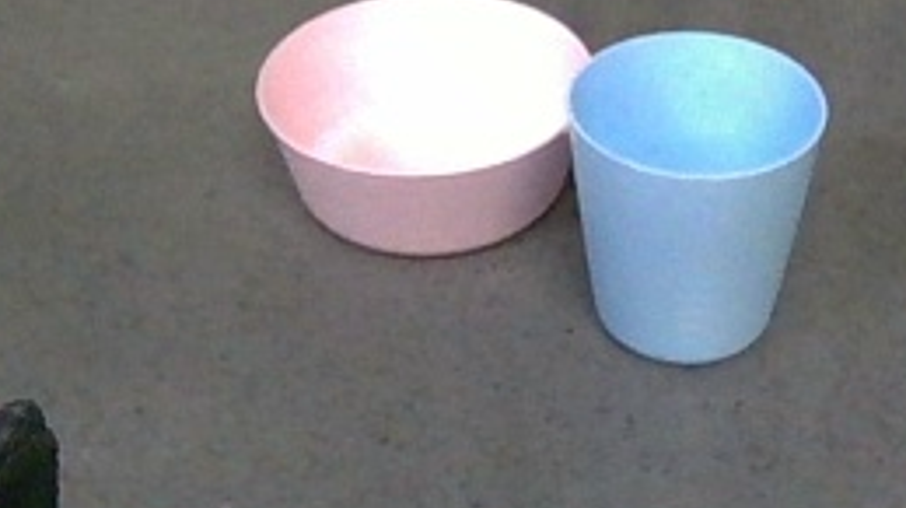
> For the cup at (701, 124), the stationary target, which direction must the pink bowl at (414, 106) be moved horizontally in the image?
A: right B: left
A: right
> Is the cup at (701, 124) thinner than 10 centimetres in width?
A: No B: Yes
B: Yes
